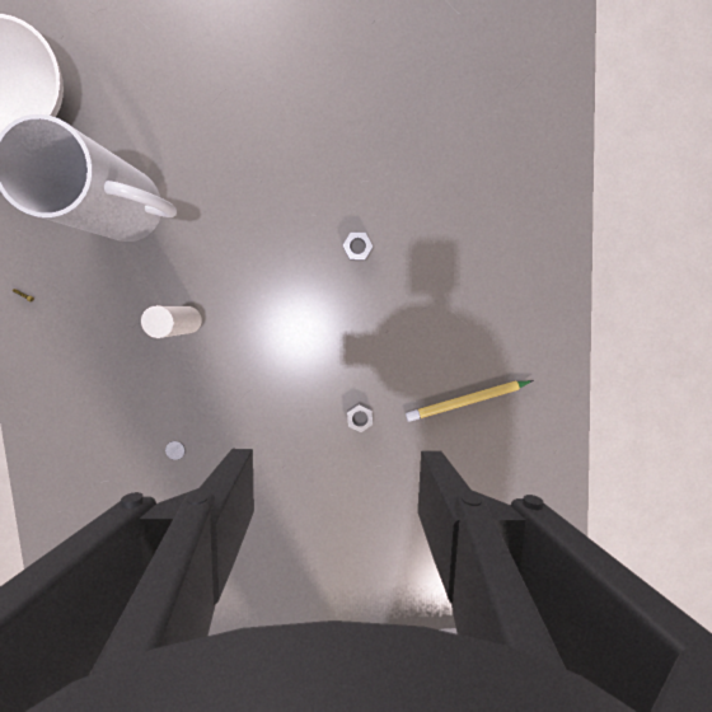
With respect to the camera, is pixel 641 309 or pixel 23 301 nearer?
pixel 23 301

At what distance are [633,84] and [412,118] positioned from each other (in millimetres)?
963

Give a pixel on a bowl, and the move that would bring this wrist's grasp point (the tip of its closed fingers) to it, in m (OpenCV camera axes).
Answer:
(27,73), offset (-0.308, -0.313, 0.252)

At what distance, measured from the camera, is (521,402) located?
0.435 m

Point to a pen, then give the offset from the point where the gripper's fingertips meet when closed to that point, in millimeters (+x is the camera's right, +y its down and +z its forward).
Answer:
(465, 399), offset (122, 4, 290)

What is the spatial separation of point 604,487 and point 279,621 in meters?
1.013

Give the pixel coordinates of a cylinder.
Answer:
[171, 321]

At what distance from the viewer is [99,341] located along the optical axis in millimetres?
421

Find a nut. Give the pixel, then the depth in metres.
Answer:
[351,239], 0.399 metres

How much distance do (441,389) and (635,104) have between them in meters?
1.051

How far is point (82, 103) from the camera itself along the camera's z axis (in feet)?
1.292

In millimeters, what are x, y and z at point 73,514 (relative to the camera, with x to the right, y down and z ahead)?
(-311, 174, 443)

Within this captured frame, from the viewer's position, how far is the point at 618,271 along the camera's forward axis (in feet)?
3.422

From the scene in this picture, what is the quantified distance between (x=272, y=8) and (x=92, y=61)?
18.2cm

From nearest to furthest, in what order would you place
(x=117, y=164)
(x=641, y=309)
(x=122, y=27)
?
(x=117, y=164) < (x=122, y=27) < (x=641, y=309)

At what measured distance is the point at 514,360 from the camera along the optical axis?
16.91 inches

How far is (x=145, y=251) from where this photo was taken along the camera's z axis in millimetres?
411

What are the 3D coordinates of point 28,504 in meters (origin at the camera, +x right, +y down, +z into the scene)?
(-0.358, 0.162, 0.441)

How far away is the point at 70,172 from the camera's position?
14.35 inches

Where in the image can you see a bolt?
(22, 294)

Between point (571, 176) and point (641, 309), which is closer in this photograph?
point (571, 176)

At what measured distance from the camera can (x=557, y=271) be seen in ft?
1.375

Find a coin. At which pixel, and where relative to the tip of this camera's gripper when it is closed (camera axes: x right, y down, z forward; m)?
(174,450), offset (-0.189, 0.060, 0.300)
